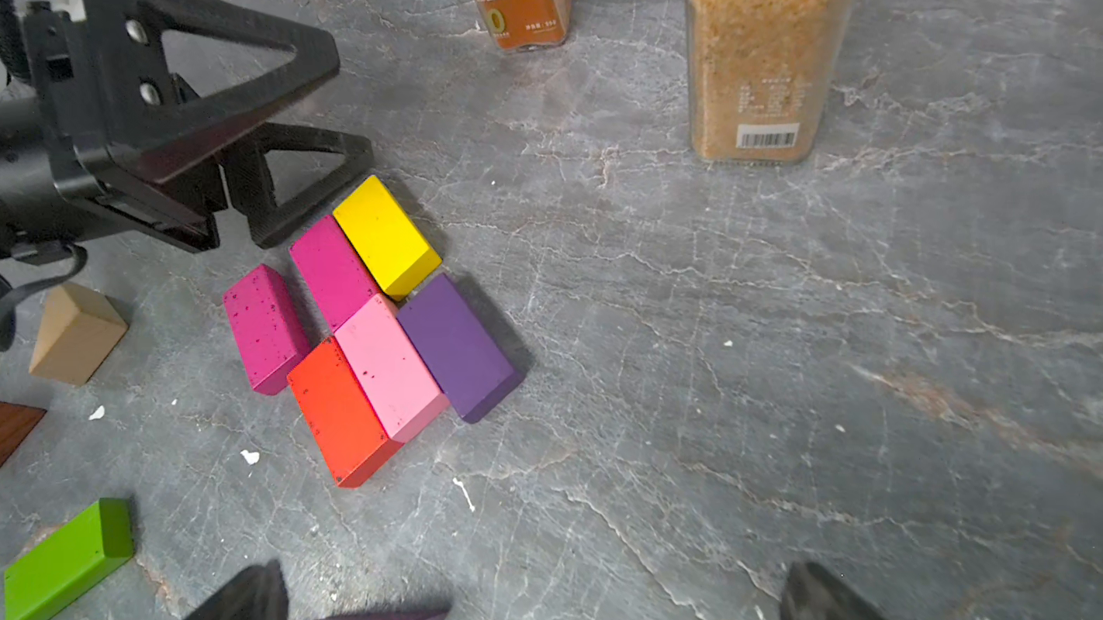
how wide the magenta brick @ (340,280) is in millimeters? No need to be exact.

29 mm

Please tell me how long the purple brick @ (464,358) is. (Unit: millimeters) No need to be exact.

62 mm

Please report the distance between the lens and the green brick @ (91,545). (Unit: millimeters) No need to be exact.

248 mm

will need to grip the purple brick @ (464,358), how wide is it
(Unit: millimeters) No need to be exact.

29 mm

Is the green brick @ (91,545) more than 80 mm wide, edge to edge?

no

